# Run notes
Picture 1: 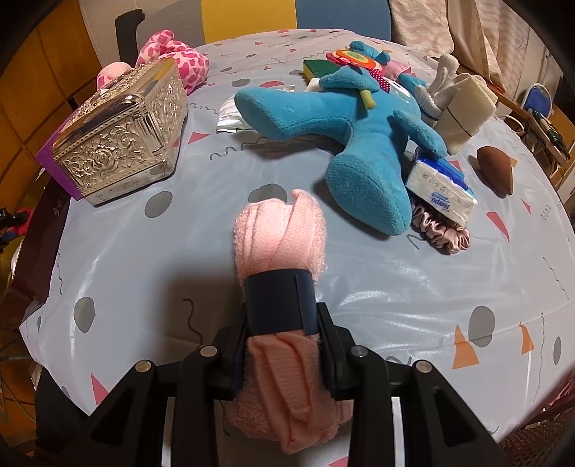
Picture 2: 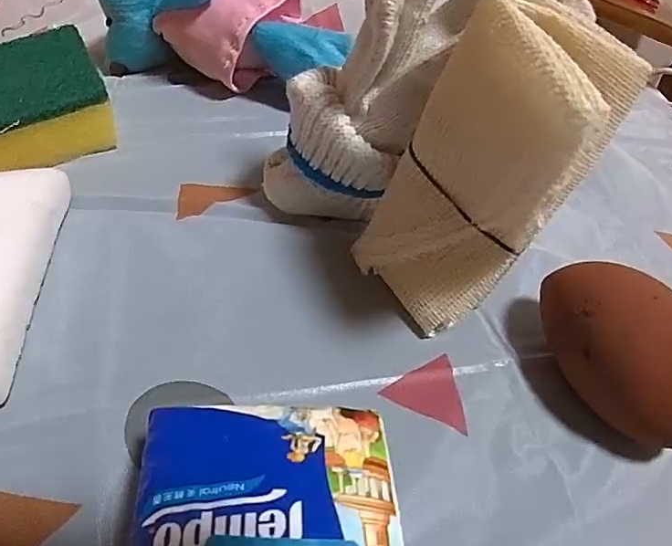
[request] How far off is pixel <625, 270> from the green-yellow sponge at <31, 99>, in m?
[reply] 0.227 m.
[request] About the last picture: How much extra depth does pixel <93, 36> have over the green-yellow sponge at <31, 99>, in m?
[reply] 0.101 m.
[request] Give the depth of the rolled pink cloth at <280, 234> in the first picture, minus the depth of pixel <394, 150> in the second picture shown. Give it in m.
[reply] -0.063 m.
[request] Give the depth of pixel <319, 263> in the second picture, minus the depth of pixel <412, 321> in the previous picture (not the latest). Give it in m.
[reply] 0.076 m.
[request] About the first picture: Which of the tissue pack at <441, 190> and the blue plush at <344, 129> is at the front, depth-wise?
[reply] The tissue pack.
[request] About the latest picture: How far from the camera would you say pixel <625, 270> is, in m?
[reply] 0.153 m.
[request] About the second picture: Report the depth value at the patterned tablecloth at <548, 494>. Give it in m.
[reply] 0.137 m.
